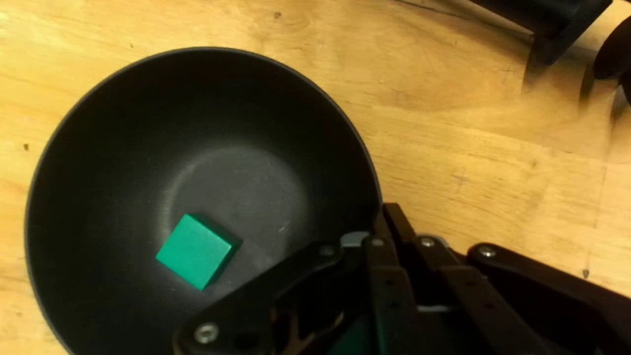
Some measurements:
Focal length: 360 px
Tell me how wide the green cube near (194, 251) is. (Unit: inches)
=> 1.4 in
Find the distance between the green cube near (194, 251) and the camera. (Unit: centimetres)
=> 20.6 cm
